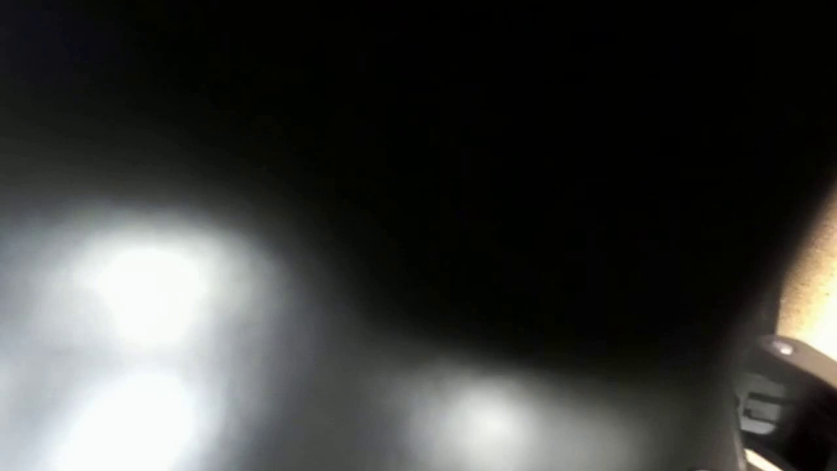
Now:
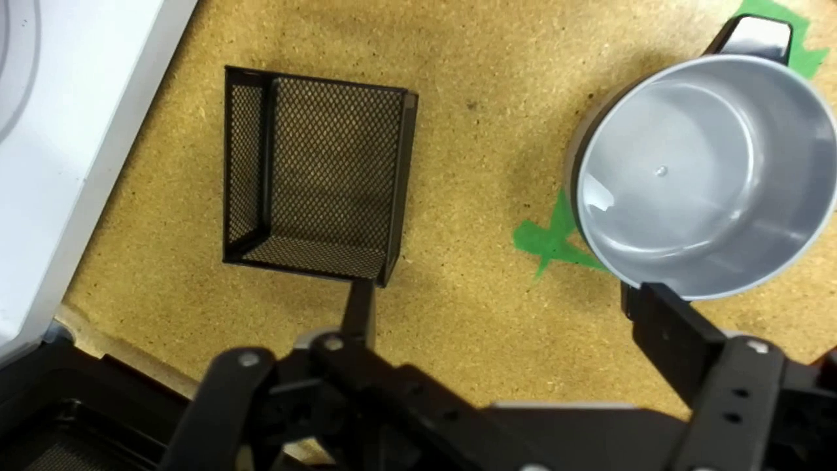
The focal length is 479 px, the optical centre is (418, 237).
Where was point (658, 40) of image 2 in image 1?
out of view
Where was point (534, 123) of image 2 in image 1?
out of view
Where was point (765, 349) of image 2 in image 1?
on the gripper
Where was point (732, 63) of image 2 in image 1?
out of view
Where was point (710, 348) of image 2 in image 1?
on the gripper
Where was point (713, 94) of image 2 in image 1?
out of view
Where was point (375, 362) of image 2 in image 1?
on the gripper
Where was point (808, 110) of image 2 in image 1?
out of view
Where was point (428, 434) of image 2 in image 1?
on the gripper
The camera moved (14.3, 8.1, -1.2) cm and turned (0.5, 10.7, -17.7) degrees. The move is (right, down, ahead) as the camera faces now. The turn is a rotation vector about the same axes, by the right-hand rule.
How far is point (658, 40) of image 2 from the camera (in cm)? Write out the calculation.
Match in image 1: out of view, so can't triangulate
Depth by eye: about 28.1 cm
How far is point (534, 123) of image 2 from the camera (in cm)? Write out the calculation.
Match in image 1: out of view, so can't triangulate
Depth by eye: about 29.9 cm
